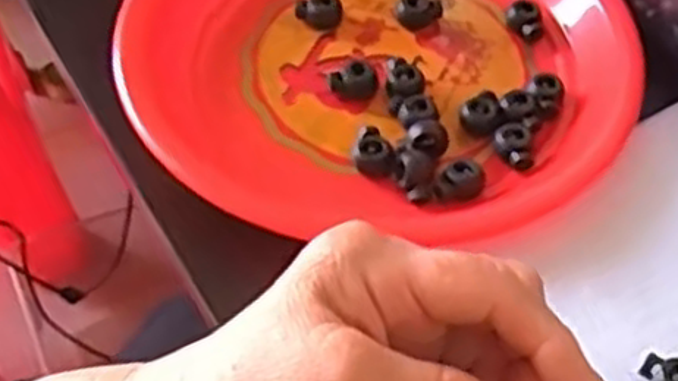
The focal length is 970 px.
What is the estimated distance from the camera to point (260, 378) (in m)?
0.282

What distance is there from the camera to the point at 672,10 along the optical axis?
0.445 m

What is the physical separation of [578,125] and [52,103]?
113.0cm

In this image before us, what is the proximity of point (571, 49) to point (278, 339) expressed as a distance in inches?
9.84

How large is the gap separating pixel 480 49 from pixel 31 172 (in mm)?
761

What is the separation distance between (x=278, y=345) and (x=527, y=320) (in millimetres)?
76

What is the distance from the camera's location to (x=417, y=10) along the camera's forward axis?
47.1cm

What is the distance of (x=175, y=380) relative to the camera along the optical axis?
29.8 cm

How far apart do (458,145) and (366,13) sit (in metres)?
0.093

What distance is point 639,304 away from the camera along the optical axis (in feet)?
1.226

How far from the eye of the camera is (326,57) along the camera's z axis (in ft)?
1.523

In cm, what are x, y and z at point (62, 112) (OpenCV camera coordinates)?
(-38.1, -10.9, 141.7)

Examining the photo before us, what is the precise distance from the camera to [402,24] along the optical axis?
47.3 cm

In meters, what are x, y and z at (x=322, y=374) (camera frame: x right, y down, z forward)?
(-0.004, 0.052, 0.274)

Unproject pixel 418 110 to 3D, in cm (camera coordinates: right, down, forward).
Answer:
(3.5, -3.5, 42.8)

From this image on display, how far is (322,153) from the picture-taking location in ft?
1.380

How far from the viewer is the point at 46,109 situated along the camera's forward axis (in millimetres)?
1422
